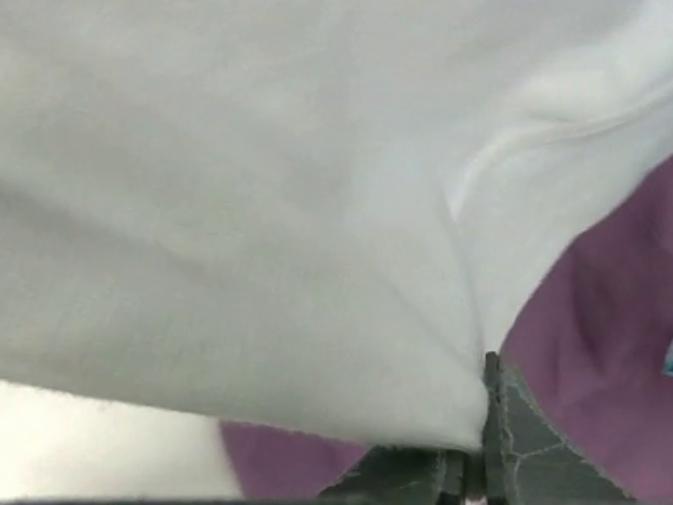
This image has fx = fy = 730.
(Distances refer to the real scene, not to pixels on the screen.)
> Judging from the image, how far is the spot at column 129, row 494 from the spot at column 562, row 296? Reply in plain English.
approx 0.224 meters
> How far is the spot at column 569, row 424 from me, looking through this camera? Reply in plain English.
About 0.347 meters.
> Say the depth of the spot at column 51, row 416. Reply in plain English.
0.356 meters from the camera.
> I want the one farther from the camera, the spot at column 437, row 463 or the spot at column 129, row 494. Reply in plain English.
the spot at column 129, row 494
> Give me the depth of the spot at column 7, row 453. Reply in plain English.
I'd estimate 0.345 meters.
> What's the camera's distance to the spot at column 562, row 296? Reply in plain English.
Close to 0.363 meters.
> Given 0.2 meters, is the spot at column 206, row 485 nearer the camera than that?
No
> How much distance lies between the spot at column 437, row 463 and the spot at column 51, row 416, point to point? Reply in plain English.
Just about 0.306 meters.
